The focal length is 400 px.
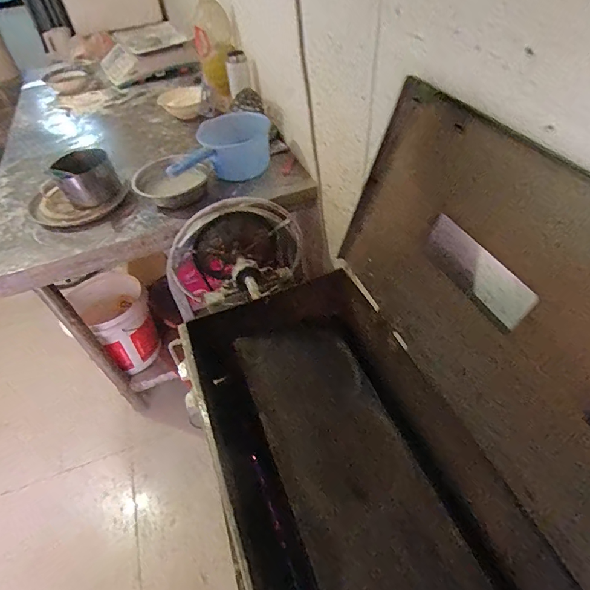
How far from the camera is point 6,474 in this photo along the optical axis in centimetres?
138.0

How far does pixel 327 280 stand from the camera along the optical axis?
2.215ft

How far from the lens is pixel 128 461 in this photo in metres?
1.364

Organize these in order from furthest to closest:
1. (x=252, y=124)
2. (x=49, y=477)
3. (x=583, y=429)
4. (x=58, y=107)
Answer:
(x=58, y=107) → (x=49, y=477) → (x=252, y=124) → (x=583, y=429)

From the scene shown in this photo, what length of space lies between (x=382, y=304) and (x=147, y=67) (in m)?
1.590

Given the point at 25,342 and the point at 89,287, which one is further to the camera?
the point at 25,342

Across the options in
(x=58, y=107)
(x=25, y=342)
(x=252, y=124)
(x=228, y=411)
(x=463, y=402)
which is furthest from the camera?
(x=25, y=342)

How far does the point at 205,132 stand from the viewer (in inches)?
39.33

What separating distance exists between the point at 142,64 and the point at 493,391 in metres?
1.764

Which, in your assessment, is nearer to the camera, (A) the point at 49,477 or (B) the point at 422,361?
(B) the point at 422,361

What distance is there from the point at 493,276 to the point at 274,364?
33.9 centimetres

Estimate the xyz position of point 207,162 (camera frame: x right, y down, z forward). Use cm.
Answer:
(-21.6, -32.7, 98.2)

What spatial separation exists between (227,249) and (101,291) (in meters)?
0.771

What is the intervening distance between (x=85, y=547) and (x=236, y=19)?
1.767 m

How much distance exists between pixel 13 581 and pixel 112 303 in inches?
34.47

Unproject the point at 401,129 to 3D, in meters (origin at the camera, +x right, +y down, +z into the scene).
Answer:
(0.142, -0.222, 0.531)

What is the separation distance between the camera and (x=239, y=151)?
3.323 feet

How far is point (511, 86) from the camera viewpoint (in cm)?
38.3

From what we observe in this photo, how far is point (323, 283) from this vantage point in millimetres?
676

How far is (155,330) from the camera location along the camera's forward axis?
1.410 meters

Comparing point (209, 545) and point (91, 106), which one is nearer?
point (209, 545)

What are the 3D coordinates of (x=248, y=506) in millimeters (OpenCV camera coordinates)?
(-75, 344, 645)

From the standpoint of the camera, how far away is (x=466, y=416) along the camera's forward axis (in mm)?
478
